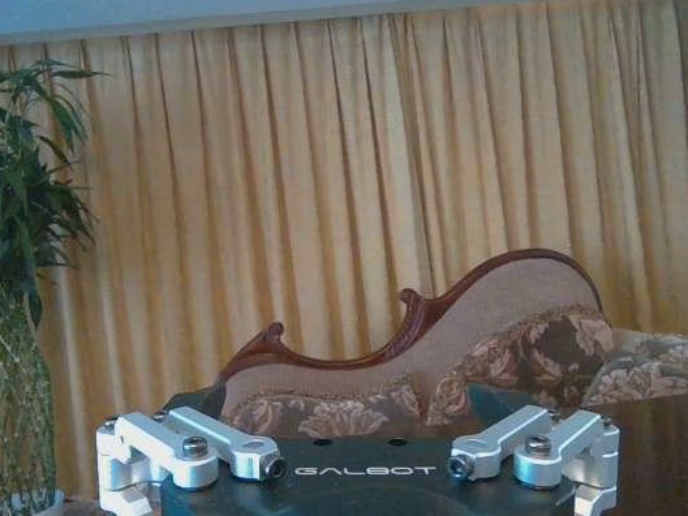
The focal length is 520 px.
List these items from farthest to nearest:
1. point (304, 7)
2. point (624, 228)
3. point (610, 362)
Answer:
point (624, 228)
point (304, 7)
point (610, 362)

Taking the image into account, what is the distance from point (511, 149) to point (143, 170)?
1893 mm

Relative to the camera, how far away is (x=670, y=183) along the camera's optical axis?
111.27 inches

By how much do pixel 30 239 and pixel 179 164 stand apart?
2.972 ft

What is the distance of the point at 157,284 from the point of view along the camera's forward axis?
8.337ft

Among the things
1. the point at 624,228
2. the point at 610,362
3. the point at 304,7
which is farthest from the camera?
the point at 624,228

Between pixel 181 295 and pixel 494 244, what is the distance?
1631 millimetres

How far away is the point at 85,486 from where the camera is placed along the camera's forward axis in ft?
8.063

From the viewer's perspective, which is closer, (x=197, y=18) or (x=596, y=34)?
(x=197, y=18)

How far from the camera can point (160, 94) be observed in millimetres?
2548

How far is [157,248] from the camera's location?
2540 millimetres

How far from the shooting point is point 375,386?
1.975 meters

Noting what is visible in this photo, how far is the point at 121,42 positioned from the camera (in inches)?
99.79

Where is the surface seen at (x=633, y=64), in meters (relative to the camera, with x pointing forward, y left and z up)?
(2.809, -1.540, 1.029)

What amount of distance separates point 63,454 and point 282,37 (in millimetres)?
2351

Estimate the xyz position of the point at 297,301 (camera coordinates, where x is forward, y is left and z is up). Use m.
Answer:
(2.604, 0.237, -0.223)

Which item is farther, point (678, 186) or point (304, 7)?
point (678, 186)

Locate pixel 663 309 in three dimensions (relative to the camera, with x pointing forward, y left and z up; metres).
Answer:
(2.818, -1.727, -0.280)

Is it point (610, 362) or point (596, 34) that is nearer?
point (610, 362)

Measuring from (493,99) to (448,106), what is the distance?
0.235 meters

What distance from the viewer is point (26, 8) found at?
81.97 inches

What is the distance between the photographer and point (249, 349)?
6.700 ft

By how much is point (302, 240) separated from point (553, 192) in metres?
1.342
